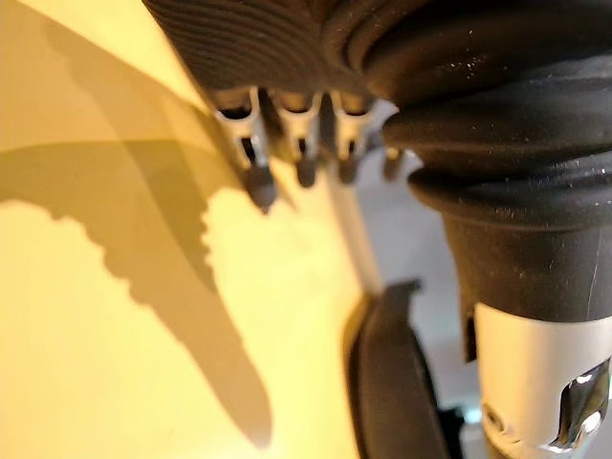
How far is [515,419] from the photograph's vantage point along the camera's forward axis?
6.3cm

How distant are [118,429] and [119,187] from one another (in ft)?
0.202

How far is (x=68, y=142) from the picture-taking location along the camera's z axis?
7.5 centimetres

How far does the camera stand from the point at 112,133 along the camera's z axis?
3.39 inches

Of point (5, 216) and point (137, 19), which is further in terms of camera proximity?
point (137, 19)

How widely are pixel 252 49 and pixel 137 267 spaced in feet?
0.214

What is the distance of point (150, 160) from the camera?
0.095 meters

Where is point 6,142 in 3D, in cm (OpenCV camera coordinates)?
(-6.9, -2.1, 6.3)

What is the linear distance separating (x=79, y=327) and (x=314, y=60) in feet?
0.280

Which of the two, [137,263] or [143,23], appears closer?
[137,263]

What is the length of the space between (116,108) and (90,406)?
0.082 metres

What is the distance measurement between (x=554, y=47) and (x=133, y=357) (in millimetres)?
104

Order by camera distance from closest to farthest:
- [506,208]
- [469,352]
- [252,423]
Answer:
[506,208] < [469,352] < [252,423]

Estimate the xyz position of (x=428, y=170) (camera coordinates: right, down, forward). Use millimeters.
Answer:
(24, -14, 61)

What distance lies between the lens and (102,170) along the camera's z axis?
3.16 inches

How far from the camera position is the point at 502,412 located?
0.213 feet

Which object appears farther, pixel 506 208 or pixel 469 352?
pixel 469 352

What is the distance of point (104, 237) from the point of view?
0.248 ft

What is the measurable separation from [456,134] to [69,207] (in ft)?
0.287

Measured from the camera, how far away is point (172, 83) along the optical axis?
4.48 inches

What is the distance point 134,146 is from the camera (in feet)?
0.300

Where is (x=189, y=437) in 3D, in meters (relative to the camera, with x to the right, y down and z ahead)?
(-0.034, 0.054, 0.079)

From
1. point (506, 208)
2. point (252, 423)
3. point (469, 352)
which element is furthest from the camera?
point (252, 423)
